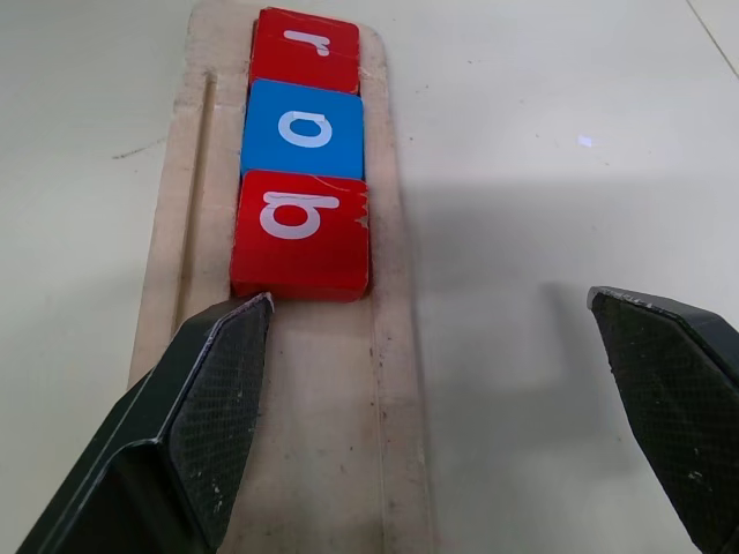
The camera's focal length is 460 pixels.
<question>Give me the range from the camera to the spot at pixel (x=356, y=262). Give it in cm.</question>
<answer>I'd estimate 10.7 cm.</answer>
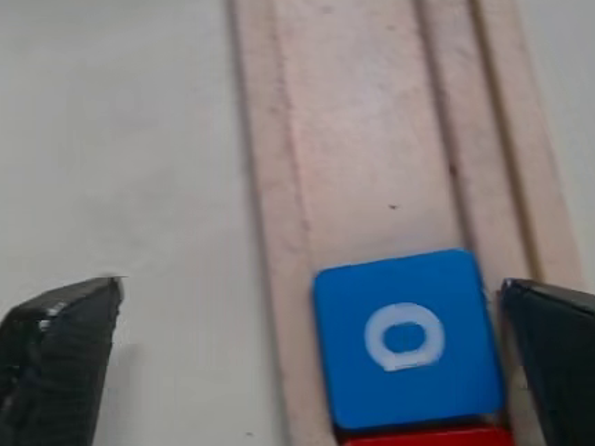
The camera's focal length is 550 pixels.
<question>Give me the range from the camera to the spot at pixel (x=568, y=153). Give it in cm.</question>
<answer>I'd estimate 11.3 cm.</answer>
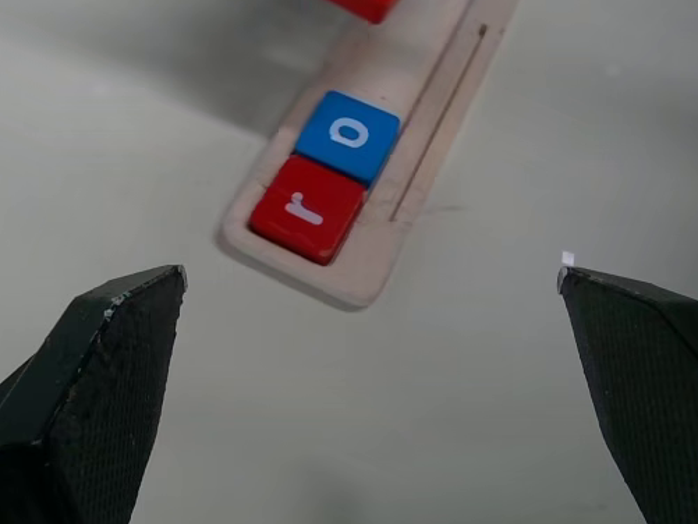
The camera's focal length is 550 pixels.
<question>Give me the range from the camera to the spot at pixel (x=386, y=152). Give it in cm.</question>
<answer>I'd estimate 19.6 cm.</answer>
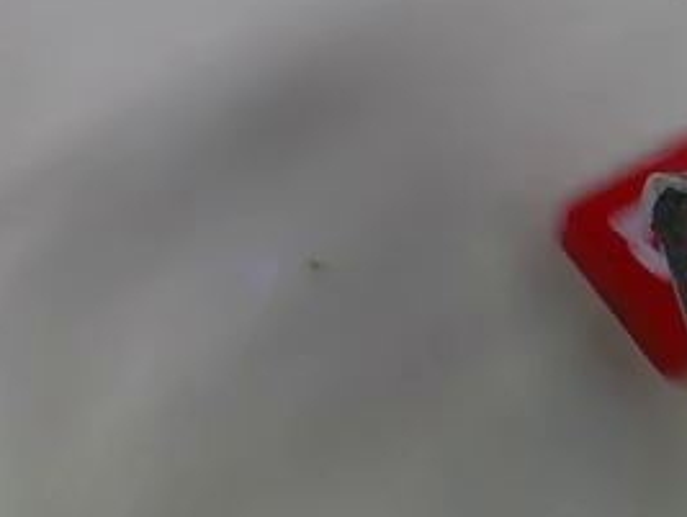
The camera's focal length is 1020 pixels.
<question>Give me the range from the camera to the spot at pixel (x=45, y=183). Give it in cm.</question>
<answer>I'd estimate 16.8 cm.</answer>
